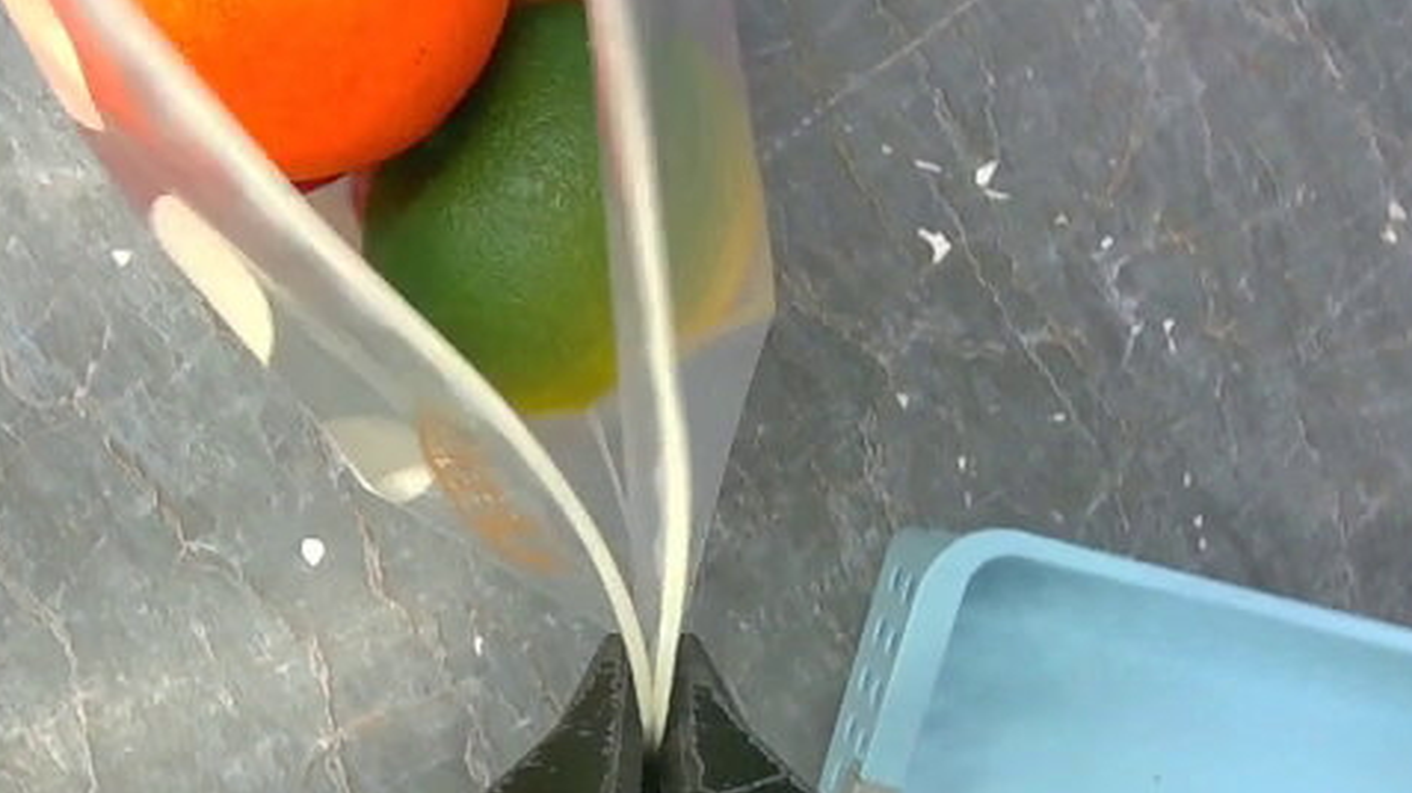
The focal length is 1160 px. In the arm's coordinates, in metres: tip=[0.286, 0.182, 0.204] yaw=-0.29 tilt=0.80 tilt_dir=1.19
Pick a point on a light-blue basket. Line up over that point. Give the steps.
Light-blue basket: at (1061, 705)
Spot straight below the gripper: (600, 513)
Error right in the picture: about 0.141 m
Error up in the picture: about -0.059 m
Picture right, in the arm's axes = (cos(yaw), sin(yaw)) = (cos(-0.29), sin(-0.29)) = (0.958, -0.286)
Picture up, in the arm's axes = (-sin(yaw), cos(yaw)) = (0.286, 0.958)
Move = error right * picture right + error up * picture up = 0.141 * (0.958, -0.286) + (-0.059) * (0.286, 0.958) = (0.118, -0.097) m
Target = tip + move = (0.286, 0.182) + (0.118, -0.097) = (0.404, 0.085) m
Length of the move = sqrt(0.118^2 + (-0.097)^2) = 0.153 m
Lined up before the move (within 0.02 m)? 0.153 >= 0.02, so no
